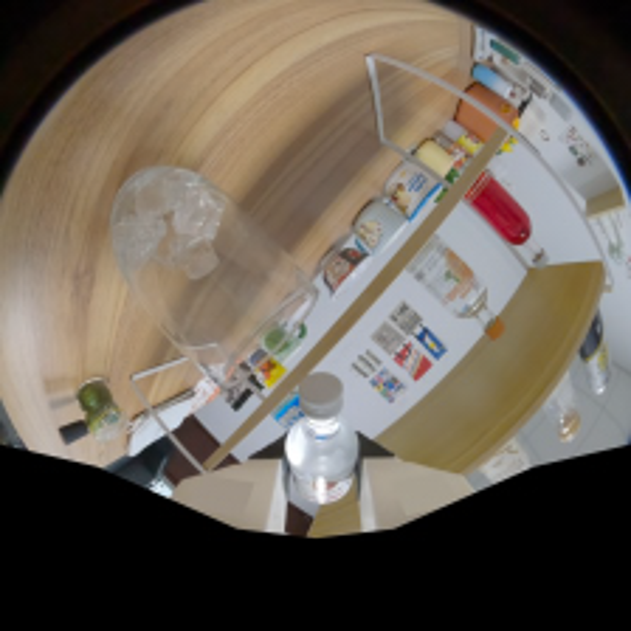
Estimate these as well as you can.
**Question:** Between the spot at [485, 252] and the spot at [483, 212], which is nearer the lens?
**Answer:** spot at [483, 212]

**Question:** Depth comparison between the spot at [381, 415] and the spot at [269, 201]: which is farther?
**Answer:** spot at [381, 415]

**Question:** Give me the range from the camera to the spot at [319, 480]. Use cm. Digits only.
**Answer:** 10

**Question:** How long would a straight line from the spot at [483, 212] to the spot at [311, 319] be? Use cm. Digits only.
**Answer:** 197

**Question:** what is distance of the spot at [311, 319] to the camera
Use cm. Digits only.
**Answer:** 212

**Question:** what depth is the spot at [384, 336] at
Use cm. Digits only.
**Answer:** 196

